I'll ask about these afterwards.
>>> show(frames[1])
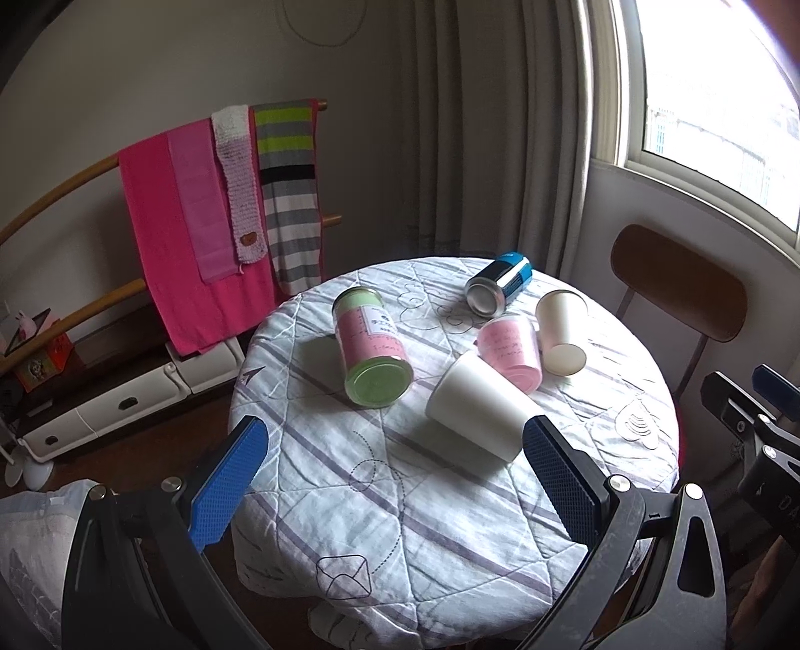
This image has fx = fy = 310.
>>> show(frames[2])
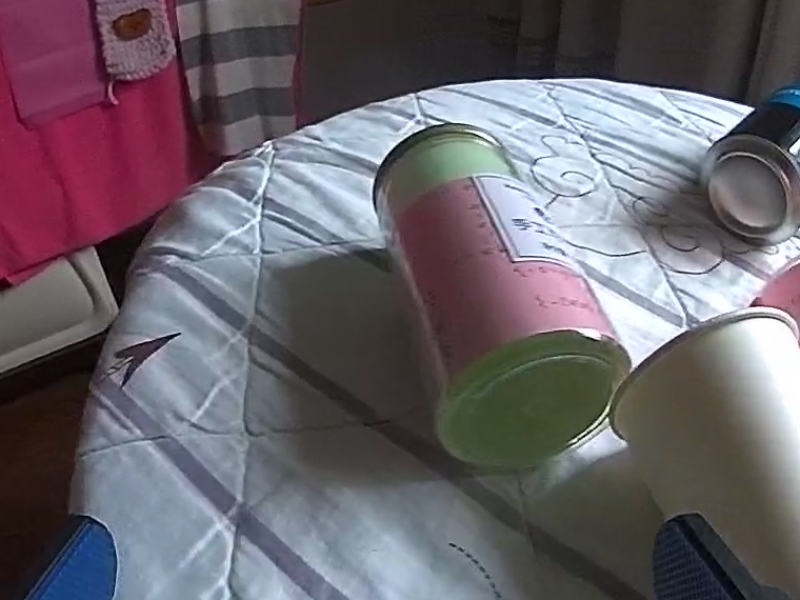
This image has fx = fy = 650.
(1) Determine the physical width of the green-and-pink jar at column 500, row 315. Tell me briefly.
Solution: It's about 59 mm across.
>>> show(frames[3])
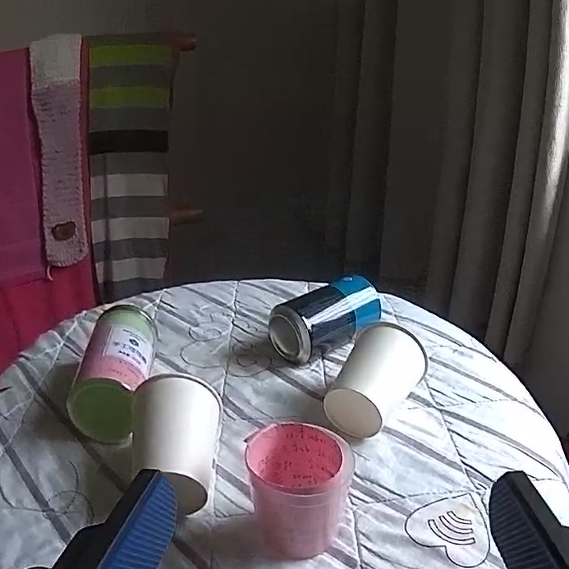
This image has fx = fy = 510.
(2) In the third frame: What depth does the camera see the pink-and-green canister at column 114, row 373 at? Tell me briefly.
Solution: Around 379 mm.
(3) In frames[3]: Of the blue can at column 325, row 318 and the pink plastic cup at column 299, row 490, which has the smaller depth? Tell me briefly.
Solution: I'd say the pink plastic cup.
